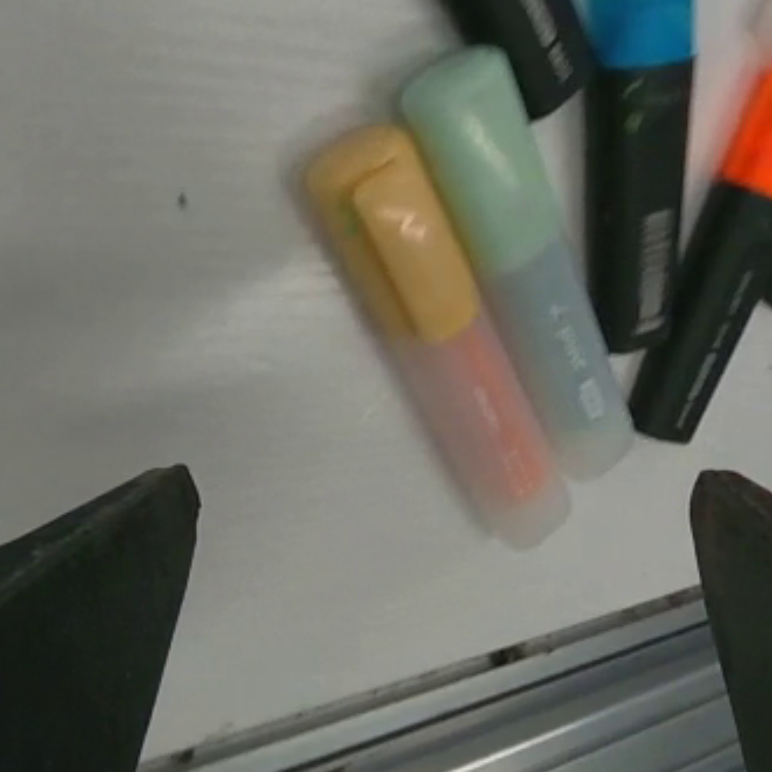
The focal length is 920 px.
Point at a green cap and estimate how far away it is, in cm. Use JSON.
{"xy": [462, 106], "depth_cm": 18.2}
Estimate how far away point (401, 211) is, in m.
0.183
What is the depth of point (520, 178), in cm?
19.6
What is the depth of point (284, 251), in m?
0.190
